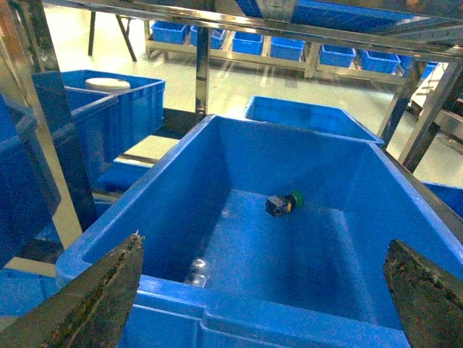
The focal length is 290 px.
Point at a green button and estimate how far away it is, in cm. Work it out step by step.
Location: (283, 204)
Opposite edges: (282, 196), (286, 213)
Size in pixels = √((286 - 282)² + (213 - 196)²) = 17 px
Real size ≈ 3.7 cm
Depth = focal length × real size / size in pixels = 290 × 3.7 / 17 = 63.1 cm
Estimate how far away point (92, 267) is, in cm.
8.2
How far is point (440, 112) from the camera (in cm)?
87.1
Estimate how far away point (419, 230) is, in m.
0.349
